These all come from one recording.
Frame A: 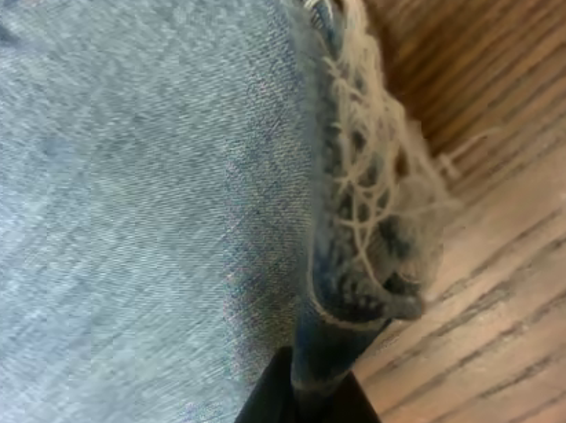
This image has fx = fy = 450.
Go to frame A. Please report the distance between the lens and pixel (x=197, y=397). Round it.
About 0.14 meters from the camera.
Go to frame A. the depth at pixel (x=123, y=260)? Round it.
It's about 0.12 meters away.
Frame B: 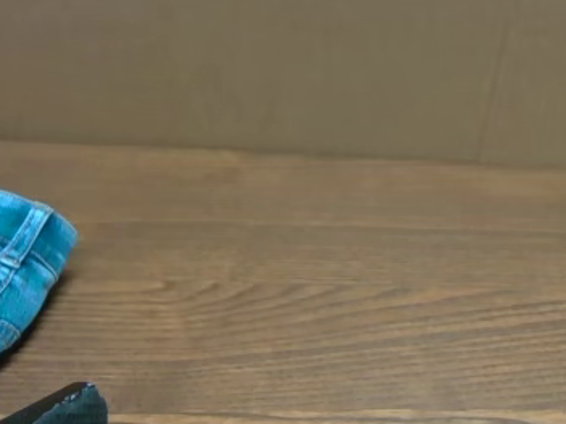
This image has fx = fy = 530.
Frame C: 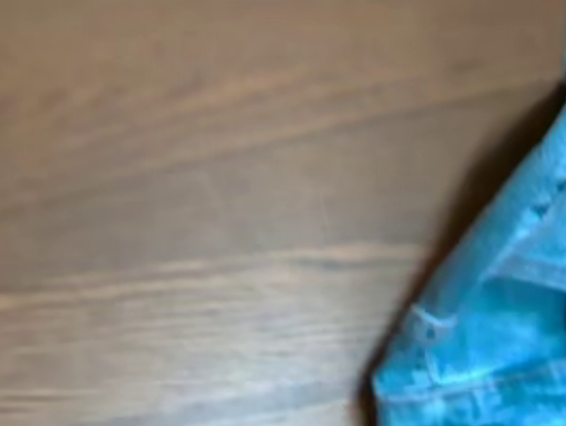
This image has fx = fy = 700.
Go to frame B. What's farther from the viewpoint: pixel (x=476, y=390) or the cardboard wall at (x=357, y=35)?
The cardboard wall at (x=357, y=35) sits farther back.
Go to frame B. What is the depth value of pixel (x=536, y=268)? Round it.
The camera is 0.42 meters from pixel (x=536, y=268).
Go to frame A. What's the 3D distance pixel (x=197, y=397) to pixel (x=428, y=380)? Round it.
The distance is about 0.07 meters.
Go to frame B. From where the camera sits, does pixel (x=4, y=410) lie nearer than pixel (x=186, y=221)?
Yes.
